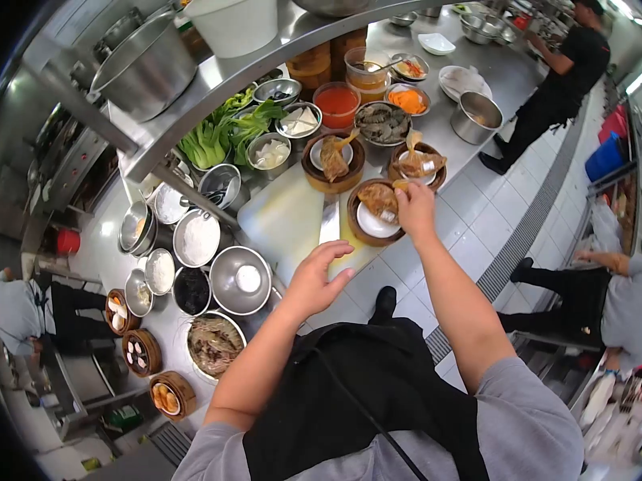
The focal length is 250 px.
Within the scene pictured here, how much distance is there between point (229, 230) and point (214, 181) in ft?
0.496

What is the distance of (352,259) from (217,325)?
400 millimetres

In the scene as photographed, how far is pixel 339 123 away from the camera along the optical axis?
699 millimetres

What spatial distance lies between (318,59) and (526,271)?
1.883 m

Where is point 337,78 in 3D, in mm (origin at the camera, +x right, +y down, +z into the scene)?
(43, -549, 707)

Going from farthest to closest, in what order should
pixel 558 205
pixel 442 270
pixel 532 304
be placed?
pixel 558 205, pixel 532 304, pixel 442 270

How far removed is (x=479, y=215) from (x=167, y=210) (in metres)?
1.833

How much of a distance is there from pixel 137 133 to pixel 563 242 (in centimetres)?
261.0

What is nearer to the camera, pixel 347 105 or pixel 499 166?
pixel 347 105

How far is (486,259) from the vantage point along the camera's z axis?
142.6 centimetres

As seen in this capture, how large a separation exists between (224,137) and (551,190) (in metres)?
2.494

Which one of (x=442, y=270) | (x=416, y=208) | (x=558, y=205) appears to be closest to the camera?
(x=442, y=270)

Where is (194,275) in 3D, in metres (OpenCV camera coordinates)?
(-0.342, 0.094, 0.600)

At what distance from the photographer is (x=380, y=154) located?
713mm

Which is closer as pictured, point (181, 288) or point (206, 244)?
point (181, 288)

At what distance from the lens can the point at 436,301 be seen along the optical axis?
423 millimetres

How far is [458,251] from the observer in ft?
4.882

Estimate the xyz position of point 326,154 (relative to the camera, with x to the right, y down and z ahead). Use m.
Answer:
(0.011, -0.209, 0.579)

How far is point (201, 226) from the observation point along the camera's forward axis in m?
0.670

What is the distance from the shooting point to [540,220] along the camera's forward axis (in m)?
1.457

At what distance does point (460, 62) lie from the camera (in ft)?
2.406

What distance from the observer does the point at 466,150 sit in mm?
742

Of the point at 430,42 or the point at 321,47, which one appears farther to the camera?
the point at 430,42
